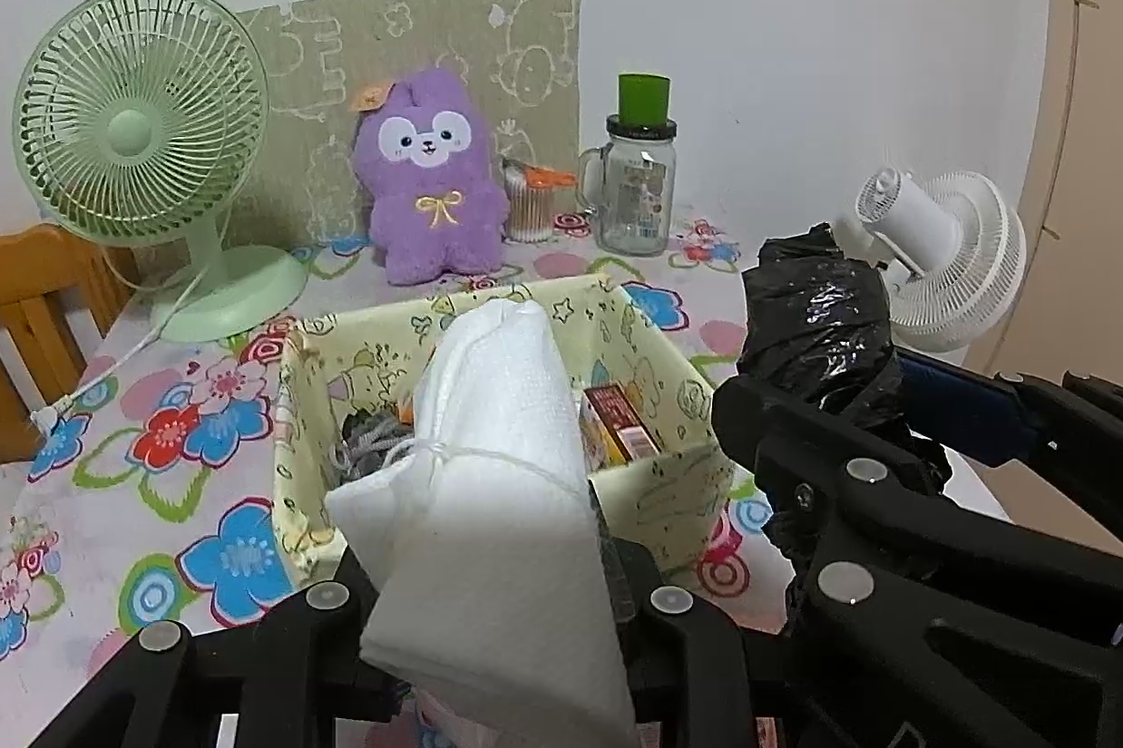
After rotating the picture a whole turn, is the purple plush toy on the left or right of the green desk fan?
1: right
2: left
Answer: 1
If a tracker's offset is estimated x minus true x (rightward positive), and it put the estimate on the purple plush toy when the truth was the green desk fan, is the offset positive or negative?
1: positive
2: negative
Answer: 1
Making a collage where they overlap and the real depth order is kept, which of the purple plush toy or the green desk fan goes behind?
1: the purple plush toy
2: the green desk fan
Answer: 1
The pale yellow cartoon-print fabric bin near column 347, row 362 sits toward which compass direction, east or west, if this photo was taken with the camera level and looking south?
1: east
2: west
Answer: 1
